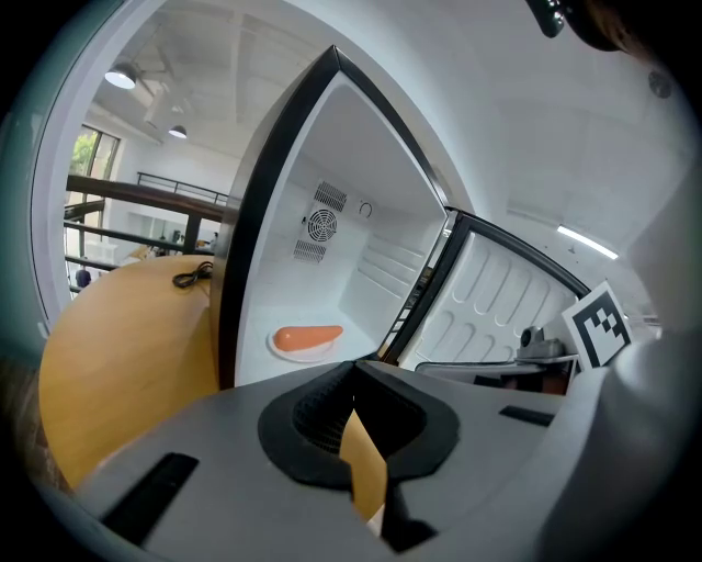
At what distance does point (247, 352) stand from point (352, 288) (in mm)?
366

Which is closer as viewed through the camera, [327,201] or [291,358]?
[291,358]

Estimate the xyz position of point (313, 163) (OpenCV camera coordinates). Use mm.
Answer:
(-83, -253, 312)

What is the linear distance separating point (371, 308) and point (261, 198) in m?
0.423

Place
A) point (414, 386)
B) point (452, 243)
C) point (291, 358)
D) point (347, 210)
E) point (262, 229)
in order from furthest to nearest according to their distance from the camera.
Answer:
1. point (347, 210)
2. point (452, 243)
3. point (291, 358)
4. point (262, 229)
5. point (414, 386)

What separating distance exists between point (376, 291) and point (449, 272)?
20.7 cm

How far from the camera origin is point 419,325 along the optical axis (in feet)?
1.262

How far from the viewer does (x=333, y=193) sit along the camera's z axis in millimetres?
381

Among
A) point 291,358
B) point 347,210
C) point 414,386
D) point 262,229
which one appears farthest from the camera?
point 347,210

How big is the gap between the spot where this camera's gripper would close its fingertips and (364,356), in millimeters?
337

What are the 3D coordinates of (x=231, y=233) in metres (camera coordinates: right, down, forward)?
(-0.108, -0.042, 0.129)

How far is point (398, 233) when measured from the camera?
44.6 cm

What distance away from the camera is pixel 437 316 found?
0.376m

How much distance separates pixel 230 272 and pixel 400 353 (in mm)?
412

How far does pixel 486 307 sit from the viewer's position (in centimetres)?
32.3

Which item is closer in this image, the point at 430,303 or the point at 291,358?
the point at 291,358

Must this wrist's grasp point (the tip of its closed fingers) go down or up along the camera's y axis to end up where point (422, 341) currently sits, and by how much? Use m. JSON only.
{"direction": "down", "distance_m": 0.108}

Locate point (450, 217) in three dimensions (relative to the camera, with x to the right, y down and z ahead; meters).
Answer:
(0.242, -0.150, 0.357)

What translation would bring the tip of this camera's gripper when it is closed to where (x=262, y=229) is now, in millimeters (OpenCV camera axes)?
(-89, -99, 29)

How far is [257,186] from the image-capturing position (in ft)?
0.391

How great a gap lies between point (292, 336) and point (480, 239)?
46.7cm

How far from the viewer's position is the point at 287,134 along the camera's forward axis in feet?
0.363

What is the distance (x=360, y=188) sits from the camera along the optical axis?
410 millimetres

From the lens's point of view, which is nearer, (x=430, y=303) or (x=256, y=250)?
(x=256, y=250)

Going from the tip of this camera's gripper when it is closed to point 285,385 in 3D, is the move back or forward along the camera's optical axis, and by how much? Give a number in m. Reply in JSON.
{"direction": "back", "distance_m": 0.037}

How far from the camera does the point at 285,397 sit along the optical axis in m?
0.063

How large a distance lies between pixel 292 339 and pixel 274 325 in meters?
0.079
